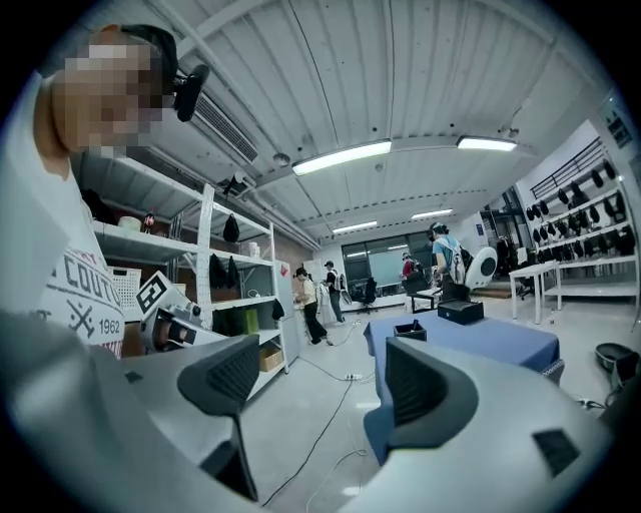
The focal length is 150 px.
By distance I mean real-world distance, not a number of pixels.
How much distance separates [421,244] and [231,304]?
568.3 centimetres

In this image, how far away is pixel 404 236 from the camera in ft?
15.762

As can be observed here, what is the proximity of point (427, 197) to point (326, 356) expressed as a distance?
4179 millimetres

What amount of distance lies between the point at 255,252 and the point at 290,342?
51.29 inches

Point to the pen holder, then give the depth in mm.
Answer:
(409, 328), 418 mm

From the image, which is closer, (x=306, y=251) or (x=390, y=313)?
(x=390, y=313)

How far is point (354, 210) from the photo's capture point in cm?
358.3

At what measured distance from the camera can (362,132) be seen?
5.064 ft

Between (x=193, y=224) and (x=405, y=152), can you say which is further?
(x=405, y=152)

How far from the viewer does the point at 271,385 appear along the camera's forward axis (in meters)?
1.314

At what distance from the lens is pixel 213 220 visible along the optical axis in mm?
1292

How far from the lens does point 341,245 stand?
5.020m

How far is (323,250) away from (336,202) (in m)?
2.083

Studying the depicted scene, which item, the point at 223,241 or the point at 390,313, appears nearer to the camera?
the point at 223,241

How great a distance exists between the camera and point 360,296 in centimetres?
465.5

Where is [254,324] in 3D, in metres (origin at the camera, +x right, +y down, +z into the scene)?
(-0.767, 0.756, 1.599)

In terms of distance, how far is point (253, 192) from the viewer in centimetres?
198.2

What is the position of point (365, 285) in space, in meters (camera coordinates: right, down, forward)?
(1.392, 0.819, 4.622)
